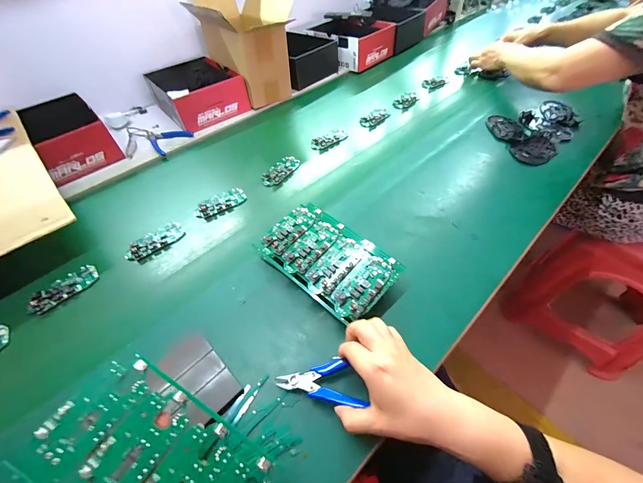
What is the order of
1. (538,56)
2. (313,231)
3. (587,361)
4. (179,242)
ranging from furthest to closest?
(587,361)
(538,56)
(179,242)
(313,231)

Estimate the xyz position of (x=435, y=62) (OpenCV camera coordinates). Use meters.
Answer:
(0.481, -0.752, 1.213)

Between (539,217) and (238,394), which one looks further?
(539,217)

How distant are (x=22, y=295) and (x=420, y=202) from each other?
0.641m

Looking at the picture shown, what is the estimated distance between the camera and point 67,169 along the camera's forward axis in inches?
22.90

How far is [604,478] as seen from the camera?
24.2cm

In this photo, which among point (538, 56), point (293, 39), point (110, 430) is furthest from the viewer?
point (293, 39)

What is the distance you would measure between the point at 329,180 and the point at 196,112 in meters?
0.379

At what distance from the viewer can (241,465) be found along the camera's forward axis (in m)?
0.247

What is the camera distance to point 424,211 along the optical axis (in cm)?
51.2

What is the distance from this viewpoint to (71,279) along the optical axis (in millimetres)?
446

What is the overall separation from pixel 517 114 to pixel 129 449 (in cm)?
89.5

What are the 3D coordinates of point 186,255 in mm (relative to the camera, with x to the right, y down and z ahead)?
(-224, 24, 476)

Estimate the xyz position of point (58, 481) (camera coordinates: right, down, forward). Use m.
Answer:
(-0.191, 0.175, 0.209)

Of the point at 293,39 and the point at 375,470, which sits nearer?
the point at 375,470

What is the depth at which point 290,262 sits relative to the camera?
41.0 centimetres

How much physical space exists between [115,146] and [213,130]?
0.211m

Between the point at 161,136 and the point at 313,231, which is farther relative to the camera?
the point at 161,136

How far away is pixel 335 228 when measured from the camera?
0.441 metres

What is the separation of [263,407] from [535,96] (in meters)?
0.930

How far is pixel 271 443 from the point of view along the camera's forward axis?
0.986ft

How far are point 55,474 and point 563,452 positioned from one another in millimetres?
410

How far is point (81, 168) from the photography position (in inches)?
23.47
